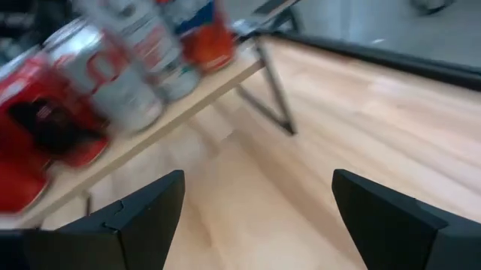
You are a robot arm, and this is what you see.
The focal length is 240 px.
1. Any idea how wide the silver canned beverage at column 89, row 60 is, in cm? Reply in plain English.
I'd say 6.1 cm.
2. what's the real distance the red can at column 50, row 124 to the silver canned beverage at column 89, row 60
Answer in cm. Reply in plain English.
Just about 8.4 cm.
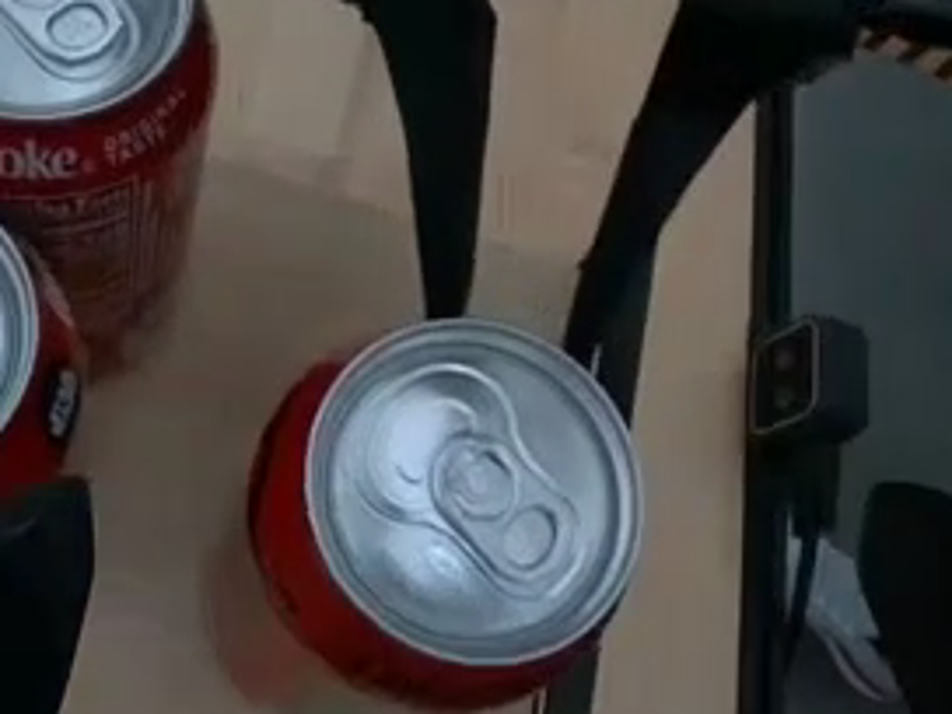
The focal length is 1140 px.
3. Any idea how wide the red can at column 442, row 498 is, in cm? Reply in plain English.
I'd say 6.1 cm.
